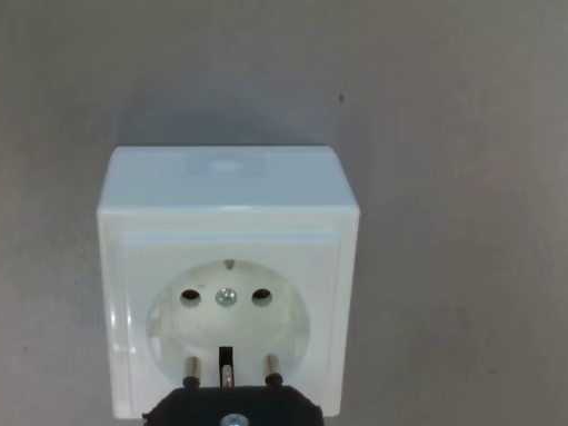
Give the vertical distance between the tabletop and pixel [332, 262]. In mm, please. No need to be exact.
approx. 48 millimeters
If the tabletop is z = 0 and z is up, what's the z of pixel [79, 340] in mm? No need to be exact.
approx. 0 millimeters
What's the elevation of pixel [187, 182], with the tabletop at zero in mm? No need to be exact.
approx. 30 millimeters
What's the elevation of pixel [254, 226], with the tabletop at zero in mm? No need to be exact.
approx. 48 millimeters
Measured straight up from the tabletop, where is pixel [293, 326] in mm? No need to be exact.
approx. 42 millimeters
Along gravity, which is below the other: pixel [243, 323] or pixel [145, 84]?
pixel [145, 84]
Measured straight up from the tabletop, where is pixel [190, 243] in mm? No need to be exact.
approx. 50 millimeters
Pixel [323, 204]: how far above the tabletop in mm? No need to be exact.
approx. 44 millimeters
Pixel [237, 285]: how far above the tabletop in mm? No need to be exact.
approx. 35 millimeters
